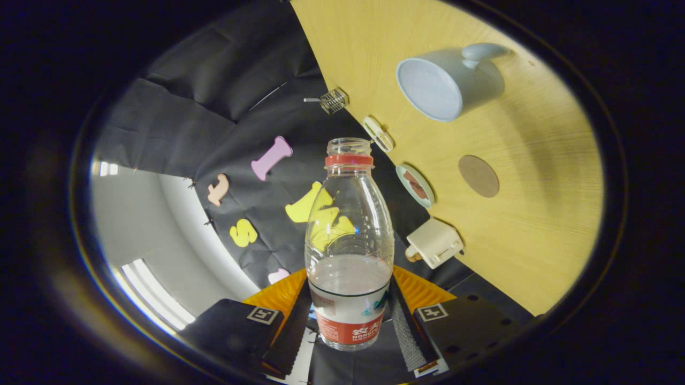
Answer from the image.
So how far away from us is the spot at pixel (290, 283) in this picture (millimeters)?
around 105mm
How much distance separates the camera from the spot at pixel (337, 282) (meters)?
around 0.092m
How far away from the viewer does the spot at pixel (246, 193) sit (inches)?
around 38.7in
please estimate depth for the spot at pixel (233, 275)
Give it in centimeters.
around 114.3cm
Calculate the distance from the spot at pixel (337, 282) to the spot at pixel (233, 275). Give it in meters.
around 1.598m
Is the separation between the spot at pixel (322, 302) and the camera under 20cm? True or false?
true
